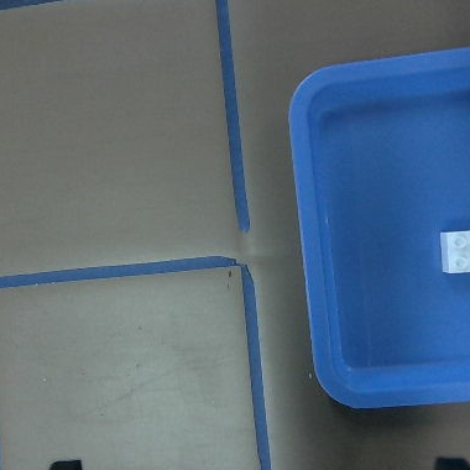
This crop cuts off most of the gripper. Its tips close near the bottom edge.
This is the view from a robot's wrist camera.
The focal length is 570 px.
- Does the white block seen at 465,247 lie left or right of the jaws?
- Right
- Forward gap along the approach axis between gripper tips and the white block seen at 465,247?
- About 28.5 centimetres
